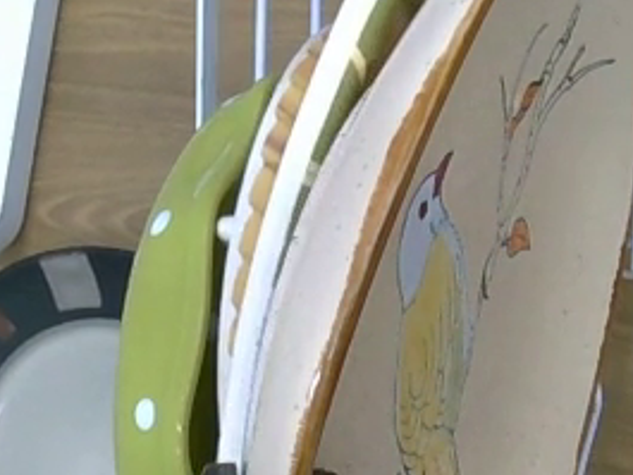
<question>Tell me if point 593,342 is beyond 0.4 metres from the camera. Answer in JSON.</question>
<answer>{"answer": false}</answer>
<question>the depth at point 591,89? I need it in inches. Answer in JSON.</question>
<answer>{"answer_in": 8.6}</answer>
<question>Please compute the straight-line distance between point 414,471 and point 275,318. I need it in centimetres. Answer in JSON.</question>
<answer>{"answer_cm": 7.5}</answer>
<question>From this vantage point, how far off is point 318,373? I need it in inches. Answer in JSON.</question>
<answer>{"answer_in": 4.3}</answer>
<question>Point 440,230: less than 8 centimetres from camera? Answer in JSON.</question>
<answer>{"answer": false}</answer>
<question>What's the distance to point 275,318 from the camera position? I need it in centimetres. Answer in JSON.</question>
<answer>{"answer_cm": 11.8}</answer>
